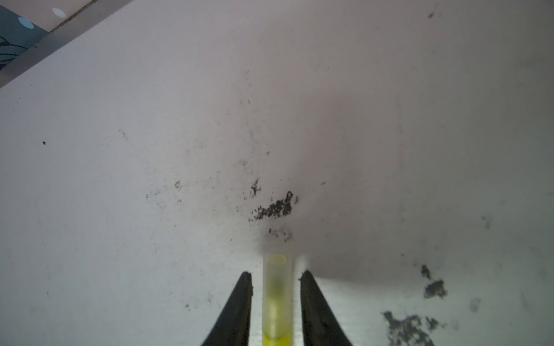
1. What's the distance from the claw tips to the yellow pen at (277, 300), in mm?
10 millimetres
